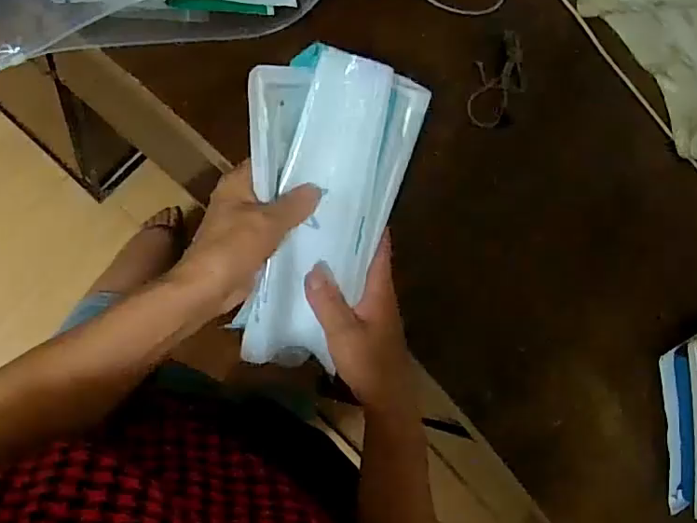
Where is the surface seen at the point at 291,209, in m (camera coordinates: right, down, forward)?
(-0.037, -0.035, 0.381)

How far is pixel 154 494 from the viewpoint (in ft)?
0.92

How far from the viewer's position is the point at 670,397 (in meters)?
0.61

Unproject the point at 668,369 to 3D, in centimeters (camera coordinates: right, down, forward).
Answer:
(40.2, 10.7, 61.8)

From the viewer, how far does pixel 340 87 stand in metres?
0.38

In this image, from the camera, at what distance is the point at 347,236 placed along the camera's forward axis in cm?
40.7

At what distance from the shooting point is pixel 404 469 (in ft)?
1.27

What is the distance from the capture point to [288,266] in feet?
1.38

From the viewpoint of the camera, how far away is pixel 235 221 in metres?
0.35

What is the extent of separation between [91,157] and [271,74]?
80.8cm

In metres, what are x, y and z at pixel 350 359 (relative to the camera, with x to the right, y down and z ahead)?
(0.002, 0.065, 0.386)

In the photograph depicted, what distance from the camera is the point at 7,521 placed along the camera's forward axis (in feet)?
0.72

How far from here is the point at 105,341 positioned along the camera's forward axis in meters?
0.33
